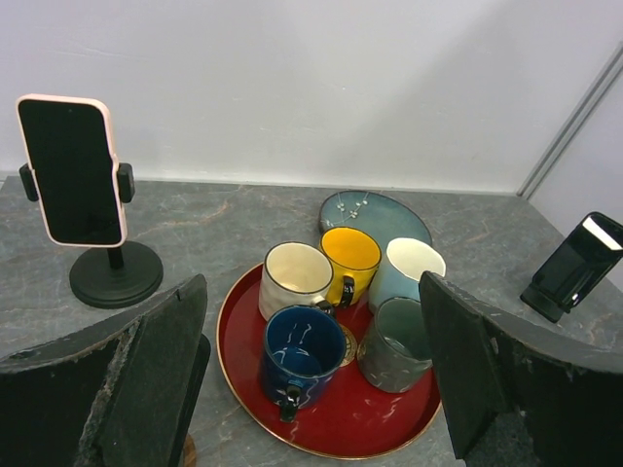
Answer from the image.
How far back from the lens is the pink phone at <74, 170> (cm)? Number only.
35.8
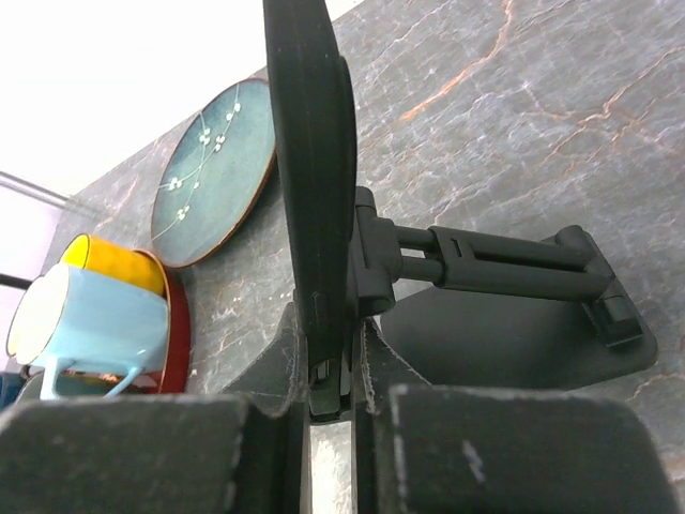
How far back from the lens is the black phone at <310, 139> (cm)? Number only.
7.3
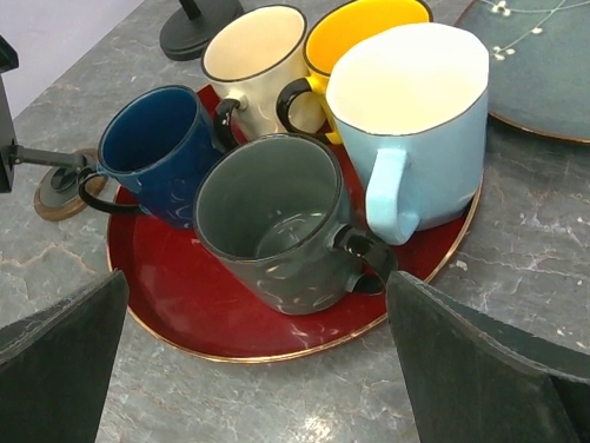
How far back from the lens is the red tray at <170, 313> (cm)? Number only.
34.2
